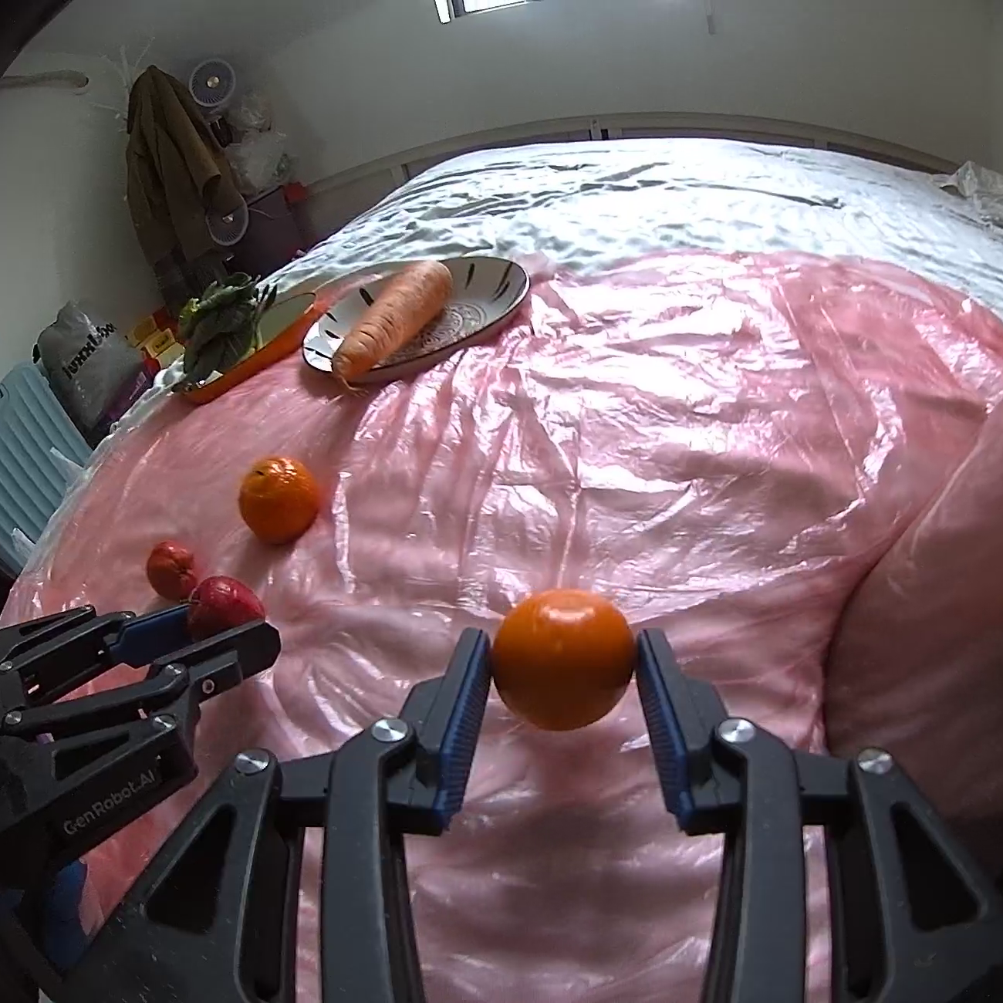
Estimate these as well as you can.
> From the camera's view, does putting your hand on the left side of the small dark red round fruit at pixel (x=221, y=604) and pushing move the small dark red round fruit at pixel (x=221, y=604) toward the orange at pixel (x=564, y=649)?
yes
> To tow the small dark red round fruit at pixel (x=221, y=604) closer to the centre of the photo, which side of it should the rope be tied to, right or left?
right
